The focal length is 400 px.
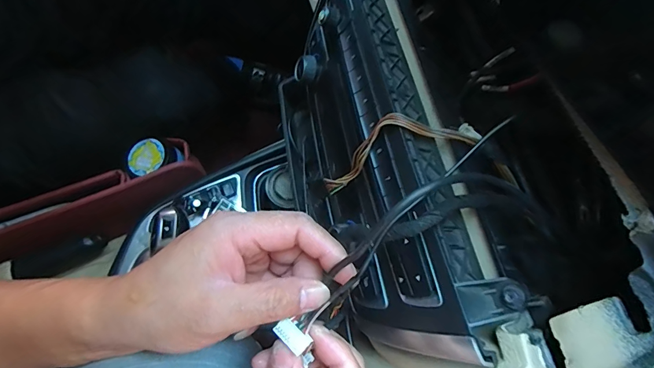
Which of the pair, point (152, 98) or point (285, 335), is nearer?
point (285, 335)

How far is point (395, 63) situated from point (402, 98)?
32mm

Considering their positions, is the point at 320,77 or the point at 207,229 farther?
the point at 320,77

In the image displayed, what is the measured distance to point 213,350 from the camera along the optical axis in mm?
275

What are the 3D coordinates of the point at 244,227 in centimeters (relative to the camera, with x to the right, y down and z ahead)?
(-4.5, 2.3, 21.7)

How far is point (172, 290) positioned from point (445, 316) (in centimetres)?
14.5

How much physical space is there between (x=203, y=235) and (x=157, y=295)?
0.039 metres

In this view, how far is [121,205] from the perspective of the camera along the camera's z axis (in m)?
0.488

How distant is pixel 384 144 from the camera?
0.261m

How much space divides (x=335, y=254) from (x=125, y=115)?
0.403 m

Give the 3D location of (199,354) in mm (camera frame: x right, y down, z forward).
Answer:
(-86, 115, 268)

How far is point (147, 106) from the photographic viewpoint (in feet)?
1.645

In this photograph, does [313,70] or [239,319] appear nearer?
[239,319]

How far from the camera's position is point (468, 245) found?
23.0 cm

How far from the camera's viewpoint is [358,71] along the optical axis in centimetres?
29.3

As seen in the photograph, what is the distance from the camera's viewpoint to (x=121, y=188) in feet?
1.554

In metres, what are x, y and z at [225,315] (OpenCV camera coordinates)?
(-0.052, 0.067, 0.203)

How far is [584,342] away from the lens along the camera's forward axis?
173 millimetres

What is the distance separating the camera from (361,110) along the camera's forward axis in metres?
0.281

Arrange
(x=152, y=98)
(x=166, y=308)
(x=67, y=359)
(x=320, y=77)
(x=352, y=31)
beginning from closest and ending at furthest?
(x=166, y=308) → (x=67, y=359) → (x=352, y=31) → (x=320, y=77) → (x=152, y=98)

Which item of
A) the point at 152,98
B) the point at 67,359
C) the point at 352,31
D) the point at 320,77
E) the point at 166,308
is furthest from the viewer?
the point at 152,98

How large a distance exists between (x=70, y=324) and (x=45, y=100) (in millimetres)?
382

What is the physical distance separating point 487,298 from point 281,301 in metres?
0.111
